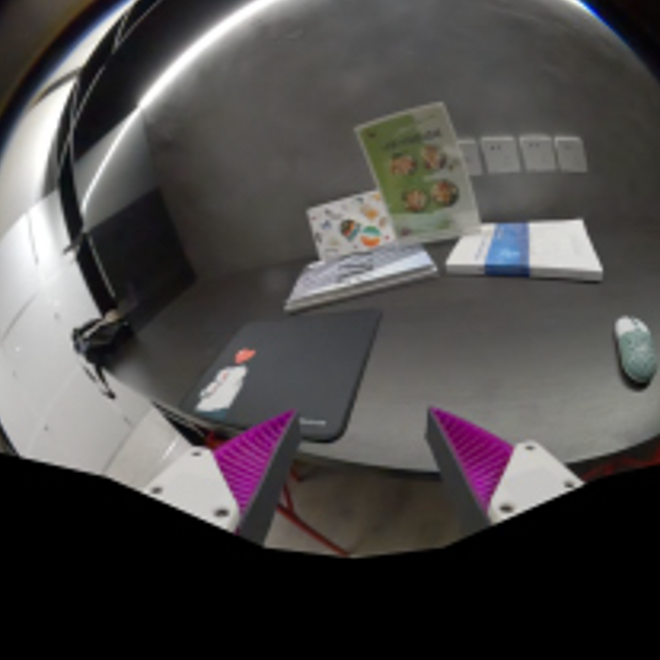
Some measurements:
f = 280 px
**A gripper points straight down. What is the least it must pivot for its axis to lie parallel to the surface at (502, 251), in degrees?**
88°

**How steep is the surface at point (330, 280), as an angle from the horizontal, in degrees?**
1°

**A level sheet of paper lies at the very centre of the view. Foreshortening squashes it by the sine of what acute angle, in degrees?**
31°

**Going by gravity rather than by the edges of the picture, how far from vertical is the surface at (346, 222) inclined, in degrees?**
15°

